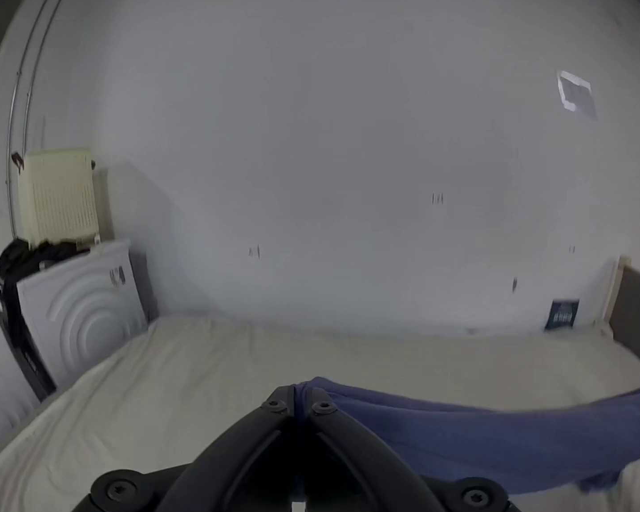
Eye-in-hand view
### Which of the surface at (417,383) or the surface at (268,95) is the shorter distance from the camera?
The surface at (417,383).

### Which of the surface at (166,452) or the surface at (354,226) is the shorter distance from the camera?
The surface at (166,452).

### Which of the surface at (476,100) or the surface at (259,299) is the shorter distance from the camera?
The surface at (476,100).

